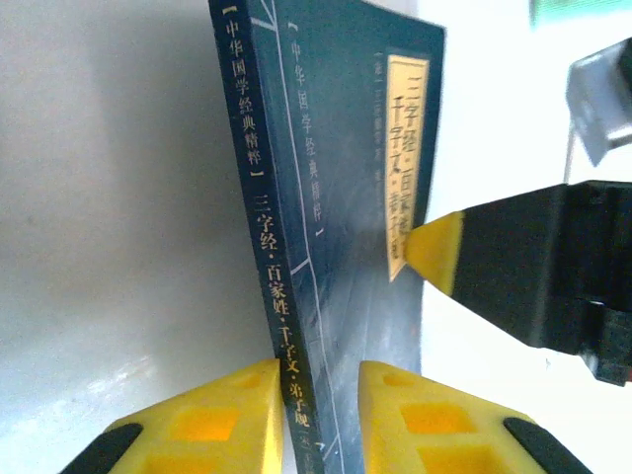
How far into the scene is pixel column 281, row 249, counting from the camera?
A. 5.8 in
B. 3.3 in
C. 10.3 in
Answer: B.
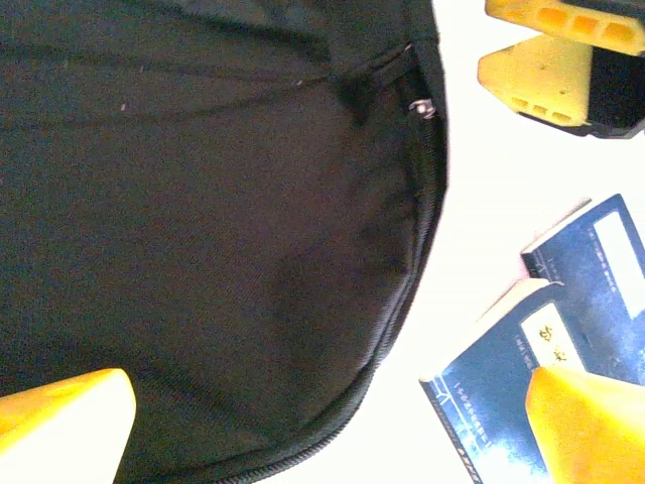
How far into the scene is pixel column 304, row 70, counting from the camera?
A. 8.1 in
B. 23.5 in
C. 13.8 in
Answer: A.
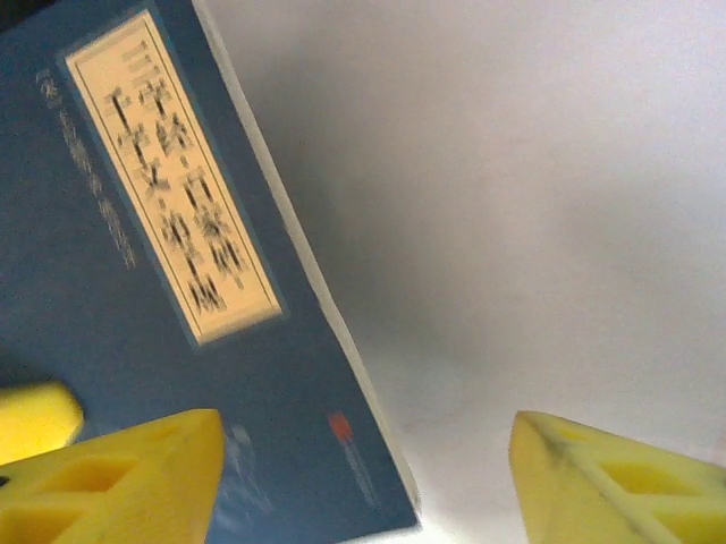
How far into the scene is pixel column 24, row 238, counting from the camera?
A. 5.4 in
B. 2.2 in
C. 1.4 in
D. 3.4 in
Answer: A.
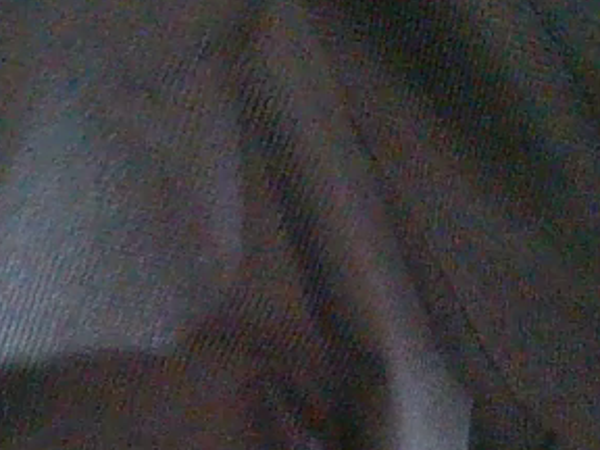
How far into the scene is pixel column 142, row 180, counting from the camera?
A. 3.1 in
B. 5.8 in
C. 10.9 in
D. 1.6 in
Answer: B.
